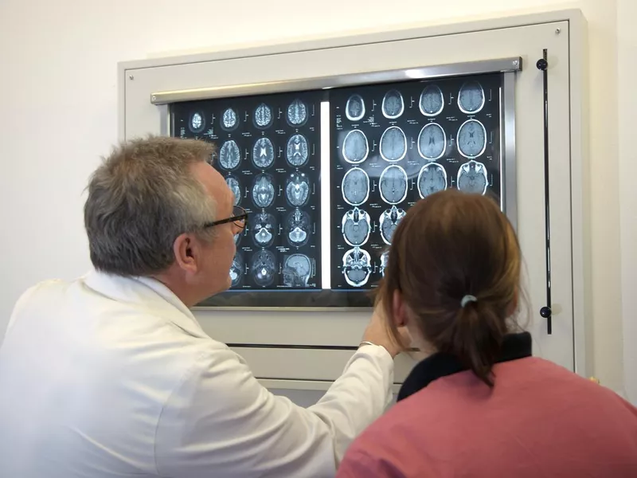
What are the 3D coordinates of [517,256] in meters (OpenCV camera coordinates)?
(0.26, 0.02, 0.86)

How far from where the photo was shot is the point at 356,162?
1525 mm

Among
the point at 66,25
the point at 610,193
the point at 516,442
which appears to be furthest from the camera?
the point at 66,25

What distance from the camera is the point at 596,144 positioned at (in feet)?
4.71

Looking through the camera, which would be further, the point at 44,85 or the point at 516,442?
the point at 44,85

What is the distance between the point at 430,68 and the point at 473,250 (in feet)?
2.39

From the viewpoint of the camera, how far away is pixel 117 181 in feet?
3.79

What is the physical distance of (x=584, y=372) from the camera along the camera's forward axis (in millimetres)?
1343

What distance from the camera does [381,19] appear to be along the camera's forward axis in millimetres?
1619

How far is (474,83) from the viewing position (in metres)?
1.43

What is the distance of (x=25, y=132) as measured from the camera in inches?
77.1

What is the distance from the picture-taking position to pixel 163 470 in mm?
1011

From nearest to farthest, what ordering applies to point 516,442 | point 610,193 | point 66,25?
1. point 516,442
2. point 610,193
3. point 66,25

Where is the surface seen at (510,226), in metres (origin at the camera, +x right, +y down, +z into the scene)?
(0.25, -0.02, 0.88)

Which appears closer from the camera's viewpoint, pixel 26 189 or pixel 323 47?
pixel 323 47

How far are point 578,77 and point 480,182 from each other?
287mm

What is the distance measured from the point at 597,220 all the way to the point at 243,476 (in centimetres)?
92

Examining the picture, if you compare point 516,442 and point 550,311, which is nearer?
point 516,442

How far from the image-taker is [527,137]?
138 cm

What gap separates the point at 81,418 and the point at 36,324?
0.21 m

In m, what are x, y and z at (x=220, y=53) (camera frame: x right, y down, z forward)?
(-0.24, -0.45, 1.62)

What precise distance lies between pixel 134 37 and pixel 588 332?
1394mm

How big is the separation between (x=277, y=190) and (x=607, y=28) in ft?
2.68
